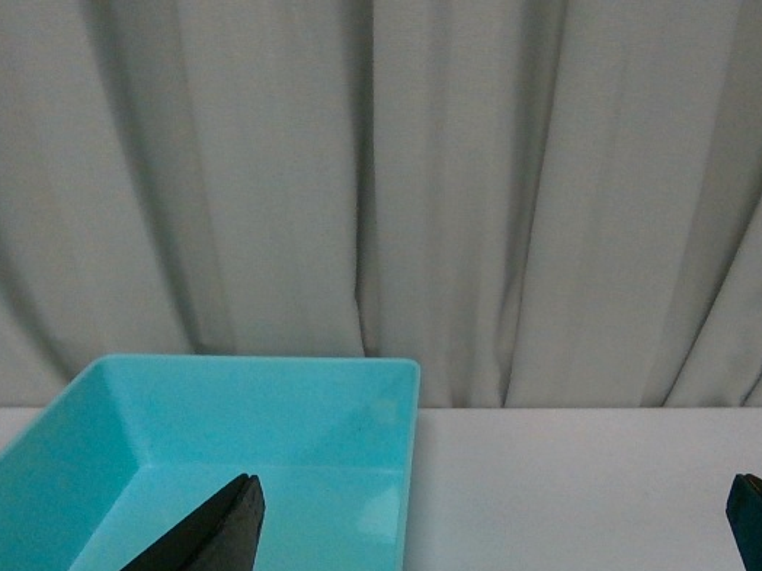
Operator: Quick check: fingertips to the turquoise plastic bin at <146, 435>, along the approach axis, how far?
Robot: About 29 centimeters along the axis.
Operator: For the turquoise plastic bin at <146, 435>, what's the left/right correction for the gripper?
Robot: Around 24 centimeters left.
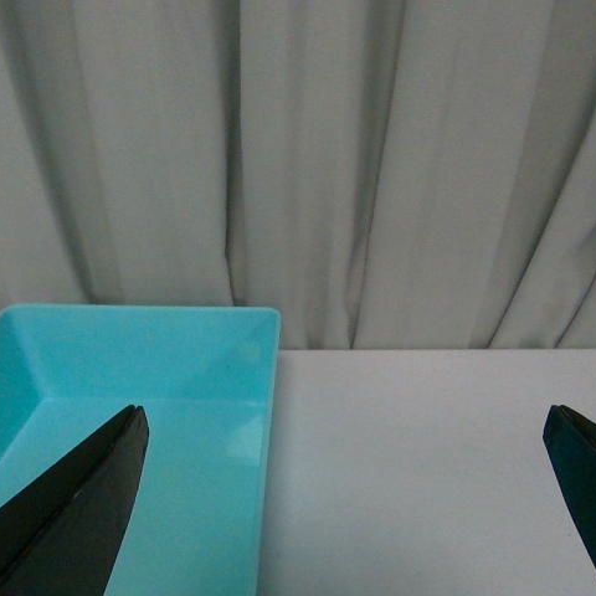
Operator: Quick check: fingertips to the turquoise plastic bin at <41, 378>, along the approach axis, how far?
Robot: About 29 centimeters along the axis.
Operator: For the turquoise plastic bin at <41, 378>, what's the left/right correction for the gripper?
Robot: Around 25 centimeters left.
